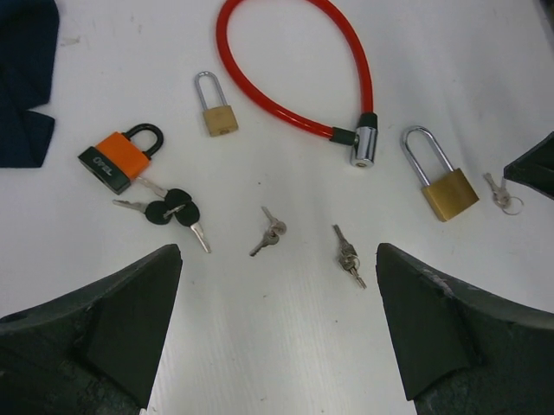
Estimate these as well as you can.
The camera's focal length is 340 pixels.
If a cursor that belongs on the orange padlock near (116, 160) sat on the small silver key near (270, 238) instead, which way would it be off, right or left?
Right

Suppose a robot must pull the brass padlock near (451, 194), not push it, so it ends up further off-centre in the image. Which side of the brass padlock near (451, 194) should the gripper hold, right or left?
Right

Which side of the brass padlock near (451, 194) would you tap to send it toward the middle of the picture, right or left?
Right

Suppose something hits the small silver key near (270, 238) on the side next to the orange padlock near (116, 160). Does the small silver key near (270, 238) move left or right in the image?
Right

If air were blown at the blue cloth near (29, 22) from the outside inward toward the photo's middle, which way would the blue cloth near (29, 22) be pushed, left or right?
Right

